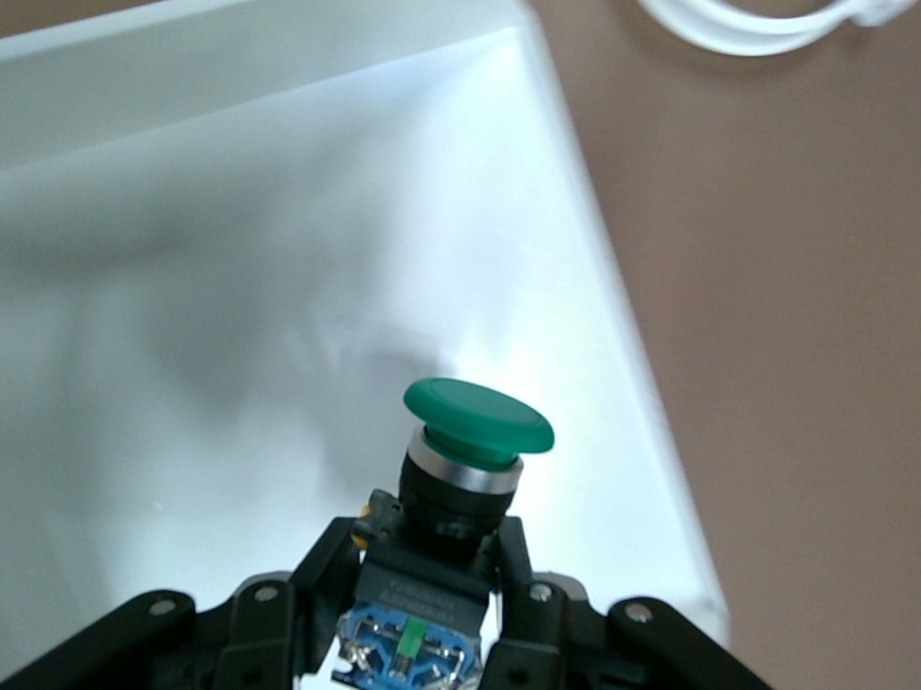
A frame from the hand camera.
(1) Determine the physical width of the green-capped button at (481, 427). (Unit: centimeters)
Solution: About 3.9cm.
